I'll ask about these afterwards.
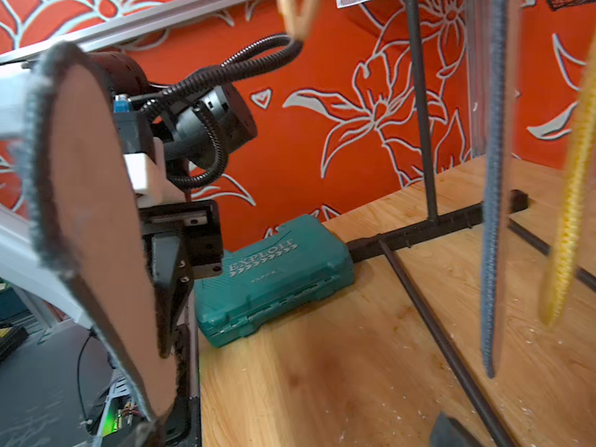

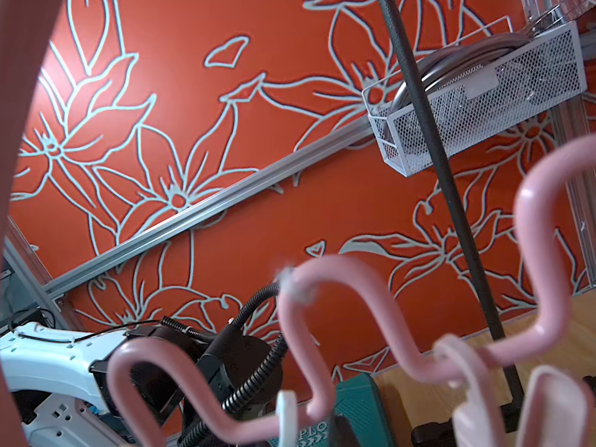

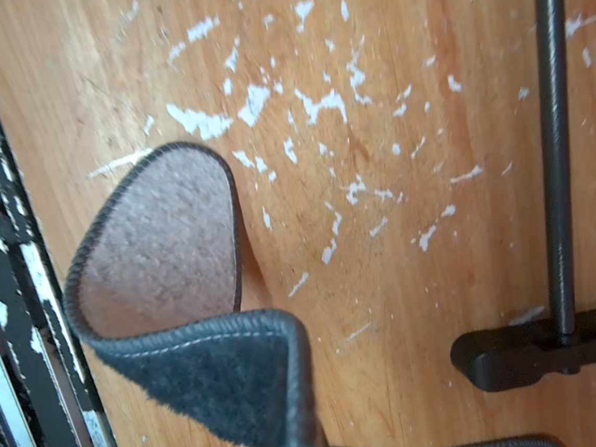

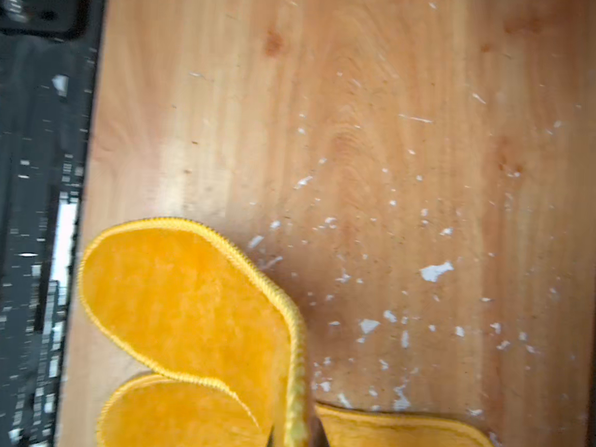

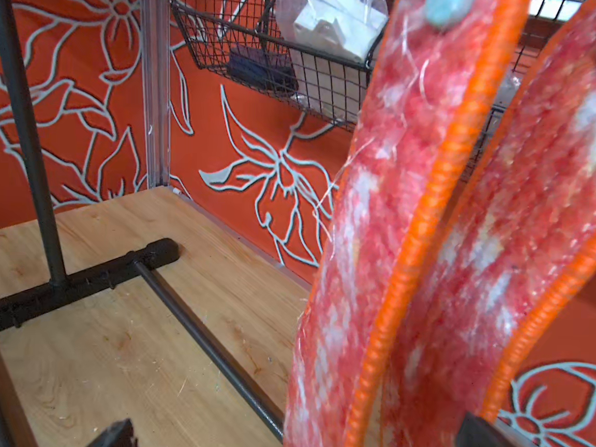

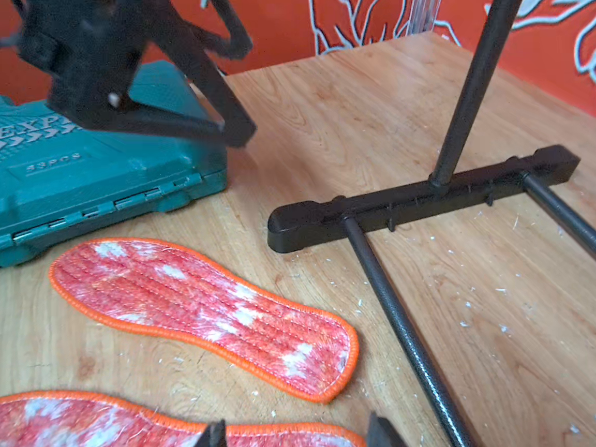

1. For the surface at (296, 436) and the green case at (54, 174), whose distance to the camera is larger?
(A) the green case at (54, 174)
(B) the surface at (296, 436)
A
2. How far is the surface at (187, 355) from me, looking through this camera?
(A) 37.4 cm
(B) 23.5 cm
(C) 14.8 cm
B
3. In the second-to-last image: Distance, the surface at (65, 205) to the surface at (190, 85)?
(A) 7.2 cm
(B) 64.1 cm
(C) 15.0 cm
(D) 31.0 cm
D
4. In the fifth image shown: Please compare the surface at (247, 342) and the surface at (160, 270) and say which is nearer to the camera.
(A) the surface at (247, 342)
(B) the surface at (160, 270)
A
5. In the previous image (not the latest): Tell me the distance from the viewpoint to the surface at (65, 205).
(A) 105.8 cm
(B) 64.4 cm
B
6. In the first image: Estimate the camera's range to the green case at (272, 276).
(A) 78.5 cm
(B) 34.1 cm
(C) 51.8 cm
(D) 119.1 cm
C
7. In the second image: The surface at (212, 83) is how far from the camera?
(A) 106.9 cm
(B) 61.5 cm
B
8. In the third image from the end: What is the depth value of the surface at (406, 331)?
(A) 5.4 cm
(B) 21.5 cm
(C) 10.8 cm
B
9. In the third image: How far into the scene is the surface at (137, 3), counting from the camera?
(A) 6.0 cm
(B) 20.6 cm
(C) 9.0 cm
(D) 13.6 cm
B
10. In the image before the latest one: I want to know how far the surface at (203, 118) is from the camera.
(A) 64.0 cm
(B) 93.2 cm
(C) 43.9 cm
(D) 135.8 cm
A
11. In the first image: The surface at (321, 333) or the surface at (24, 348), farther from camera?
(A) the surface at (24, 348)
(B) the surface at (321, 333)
A
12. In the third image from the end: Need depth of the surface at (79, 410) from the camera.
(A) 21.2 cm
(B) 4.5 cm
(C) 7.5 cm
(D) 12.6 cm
A
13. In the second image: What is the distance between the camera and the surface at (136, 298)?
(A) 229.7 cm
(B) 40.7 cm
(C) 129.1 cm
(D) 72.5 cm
D
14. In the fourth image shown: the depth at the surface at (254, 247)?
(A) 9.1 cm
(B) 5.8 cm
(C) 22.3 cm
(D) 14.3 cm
C
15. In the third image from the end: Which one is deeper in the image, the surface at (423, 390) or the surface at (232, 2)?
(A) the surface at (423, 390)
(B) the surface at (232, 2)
B
